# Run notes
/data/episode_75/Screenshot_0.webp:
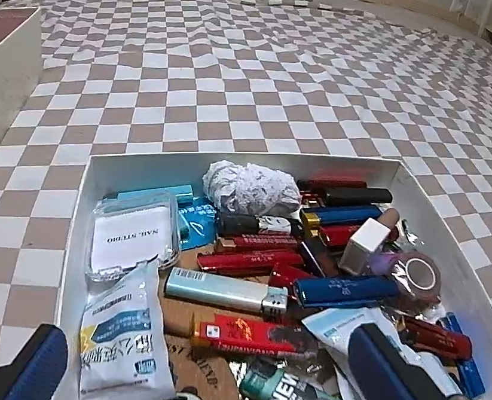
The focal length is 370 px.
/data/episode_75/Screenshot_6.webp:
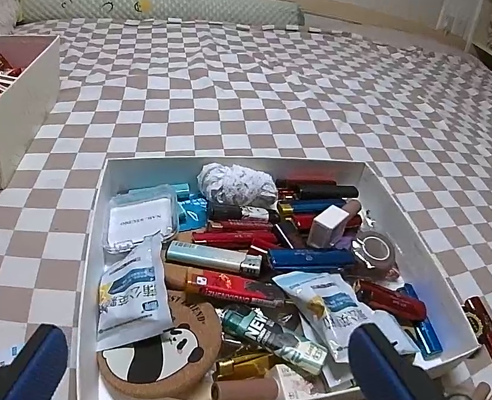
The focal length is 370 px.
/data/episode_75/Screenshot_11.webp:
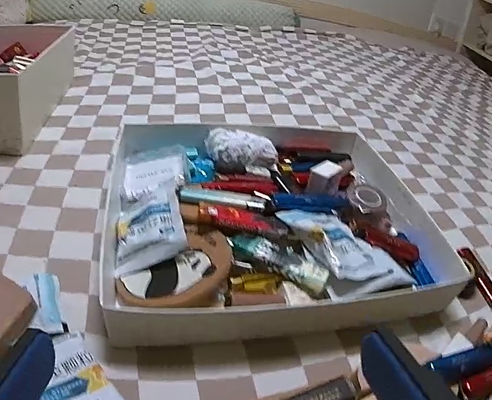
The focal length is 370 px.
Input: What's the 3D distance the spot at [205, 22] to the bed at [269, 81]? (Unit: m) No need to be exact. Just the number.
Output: 0.49
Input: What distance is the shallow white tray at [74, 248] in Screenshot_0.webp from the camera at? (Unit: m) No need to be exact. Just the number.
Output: 0.23
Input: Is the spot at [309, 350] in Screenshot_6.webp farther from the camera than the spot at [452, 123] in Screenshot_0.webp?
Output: no
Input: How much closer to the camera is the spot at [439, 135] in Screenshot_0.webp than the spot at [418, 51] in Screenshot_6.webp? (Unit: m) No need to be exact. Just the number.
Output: 0.61
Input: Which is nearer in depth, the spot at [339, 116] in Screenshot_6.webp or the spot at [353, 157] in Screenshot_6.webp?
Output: spot at [353, 157] in Screenshot_6.webp
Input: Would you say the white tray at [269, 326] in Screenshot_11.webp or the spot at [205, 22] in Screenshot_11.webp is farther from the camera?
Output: spot at [205, 22] in Screenshot_11.webp
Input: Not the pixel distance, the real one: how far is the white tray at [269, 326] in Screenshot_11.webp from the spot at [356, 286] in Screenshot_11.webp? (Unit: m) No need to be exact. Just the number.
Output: 0.08
